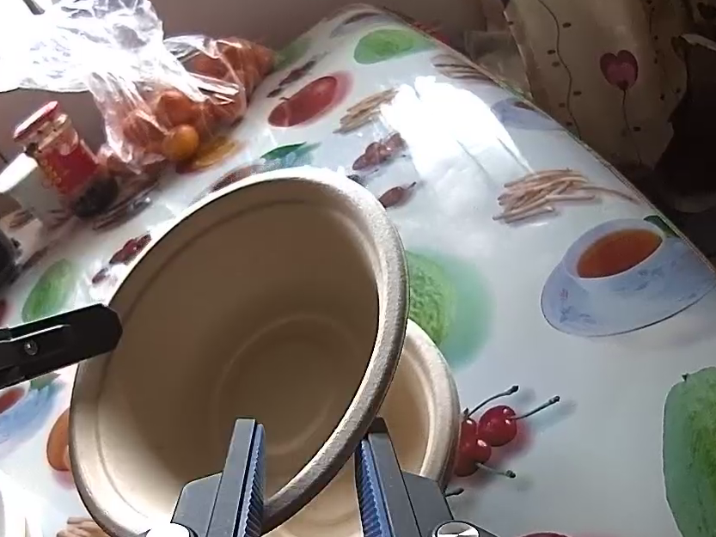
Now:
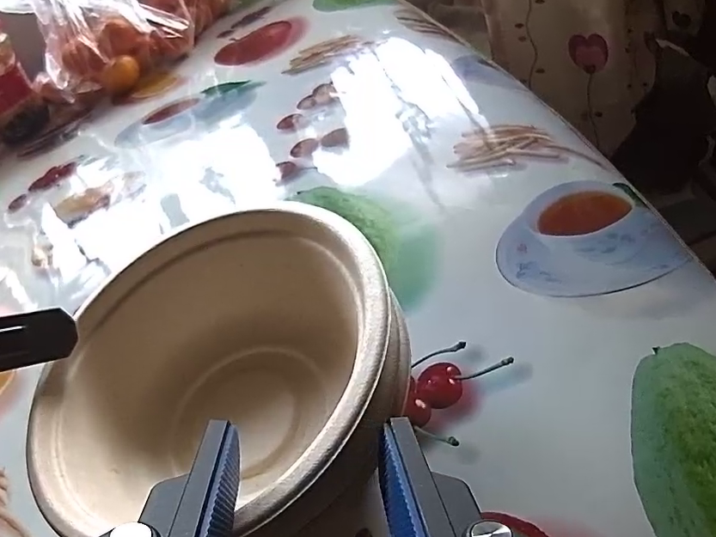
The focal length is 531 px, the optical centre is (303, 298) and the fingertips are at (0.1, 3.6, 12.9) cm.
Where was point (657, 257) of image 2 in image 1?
[685, 287]
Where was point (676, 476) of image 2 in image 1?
[704, 489]
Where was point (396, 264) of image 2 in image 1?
[454, 319]
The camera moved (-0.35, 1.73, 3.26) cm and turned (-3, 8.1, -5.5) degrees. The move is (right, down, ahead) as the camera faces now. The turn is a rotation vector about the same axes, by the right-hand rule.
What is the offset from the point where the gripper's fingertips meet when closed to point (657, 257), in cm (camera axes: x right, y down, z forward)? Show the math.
Match in image 1: (685, 287)
Lens distortion: too large to triangulate
Depth by eye ≈ 19.2 cm
Right of the camera ≈ 15.3 cm
Down from the camera ≈ -1.8 cm
From the fingertips = (right, down, depth) - fingertips = (15.3, -1.8, 19.2) - (0.1, 3.6, 12.9) = (15.2, -5.4, 6.3) cm
Is that point where the fingertips would close? no
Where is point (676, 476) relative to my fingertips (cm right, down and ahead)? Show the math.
Match in image 1: (704, 489)
Lens distortion: too large to triangulate
Depth by eye ≈ 13.7 cm
Right of the camera ≈ 12.4 cm
Down from the camera ≈ 5.9 cm
From the fingertips = (right, down, depth) - fingertips = (12.4, 5.9, 13.7) - (0.1, 3.6, 12.9) = (12.3, 2.3, 0.8) cm
Is that point where the fingertips would close? no
